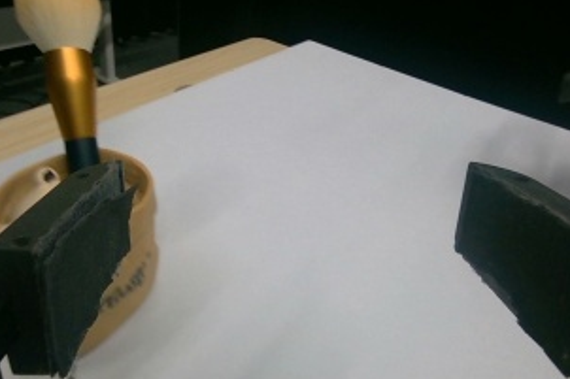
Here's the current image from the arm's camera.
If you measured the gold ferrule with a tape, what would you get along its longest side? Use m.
0.047 m
